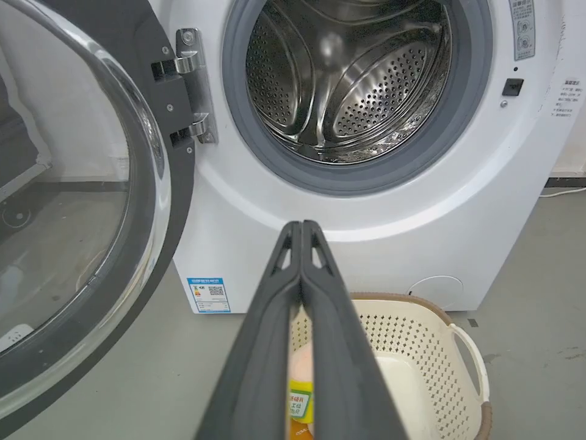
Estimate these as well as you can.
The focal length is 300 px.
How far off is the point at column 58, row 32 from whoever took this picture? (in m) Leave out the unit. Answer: 0.183
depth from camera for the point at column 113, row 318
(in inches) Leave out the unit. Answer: 10.2
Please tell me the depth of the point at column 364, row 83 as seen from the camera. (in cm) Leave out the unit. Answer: 69.4
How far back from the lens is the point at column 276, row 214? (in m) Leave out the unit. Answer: 0.497
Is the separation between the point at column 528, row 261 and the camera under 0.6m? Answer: no
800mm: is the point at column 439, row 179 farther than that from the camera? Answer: no
